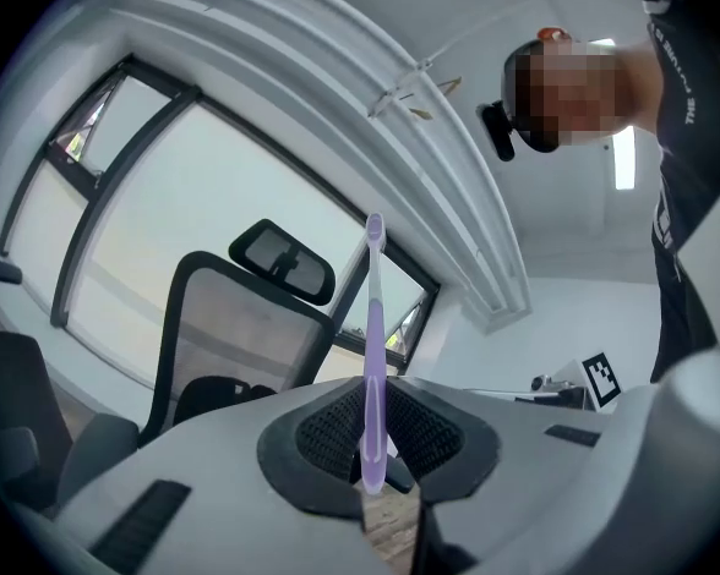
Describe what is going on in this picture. A gripper with dark, textured jaws is holding a purple and white toothbrush. Behind it are a black mesh office chair and large dark-framed windows. A person in a dark top is at the upper right, with their face blurred out.
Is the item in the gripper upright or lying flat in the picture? It appears upright in the picture, held between the two jaws.
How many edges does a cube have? A cube has 12 edges.
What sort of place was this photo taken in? An indoor room, likely an office or lab
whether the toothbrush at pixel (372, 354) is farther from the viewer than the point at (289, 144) no
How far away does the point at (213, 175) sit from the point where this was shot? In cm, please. Maybe 87 centimetres.
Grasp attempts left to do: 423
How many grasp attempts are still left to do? 423 grasp attempts
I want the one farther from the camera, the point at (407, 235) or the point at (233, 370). The point at (407, 235) is more distant.
